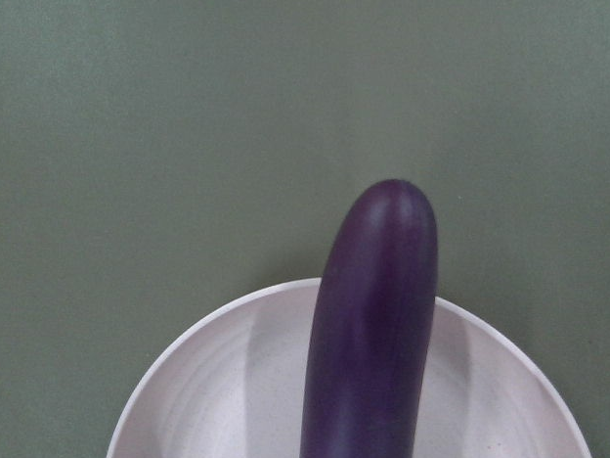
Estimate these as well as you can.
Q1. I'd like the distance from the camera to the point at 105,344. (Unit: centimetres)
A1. 22.4 cm.

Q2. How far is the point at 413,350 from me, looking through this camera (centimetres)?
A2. Roughly 15.8 cm from the viewpoint.

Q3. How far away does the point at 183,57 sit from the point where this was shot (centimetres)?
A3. About 22.3 cm from the camera.

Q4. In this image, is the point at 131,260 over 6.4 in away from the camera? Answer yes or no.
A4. Yes

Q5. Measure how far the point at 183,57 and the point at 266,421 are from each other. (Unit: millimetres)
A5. It's about 178 mm.

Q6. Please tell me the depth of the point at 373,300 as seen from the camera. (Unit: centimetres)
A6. I'd estimate 14.9 cm.

